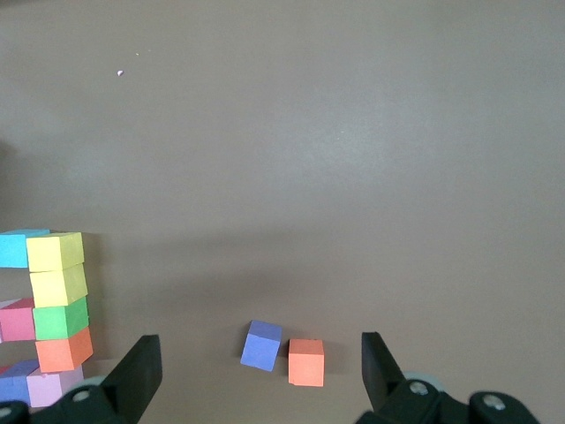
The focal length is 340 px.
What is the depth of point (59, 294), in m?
0.592
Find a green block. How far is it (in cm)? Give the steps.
Location: (56, 321)
Endpoints: (58, 306), (65, 337)
Size in the image = sqrt((65 - 58)^2 + (337 - 306)^2) = 32 px
Actual size: about 5.7 cm
Distance from the camera = focal length * actual size / size in the image = 340 * 5.7 / 32 = 60.6 cm
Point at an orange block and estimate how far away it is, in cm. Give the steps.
Location: (305, 352)
Endpoints: (289, 363), (323, 363)
Size in the image = 323 - 289 = 34 px
Actual size: about 6.0 cm
Distance from the camera = focal length * actual size / size in the image = 340 * 6.0 / 34 = 60.0 cm
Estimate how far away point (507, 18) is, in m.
0.585
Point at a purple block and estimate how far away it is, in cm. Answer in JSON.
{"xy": [48, 388], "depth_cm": 60.5}
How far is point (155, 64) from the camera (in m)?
0.611
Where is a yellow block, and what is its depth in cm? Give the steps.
Location: (56, 251)
Endpoints: (53, 233), (57, 269)
Size in the image = sqrt((57 - 53)^2 + (269 - 233)^2) = 36 px
Actual size: about 6.3 cm
Distance from the camera = focal length * actual size / size in the image = 340 * 6.3 / 36 = 59.5 cm
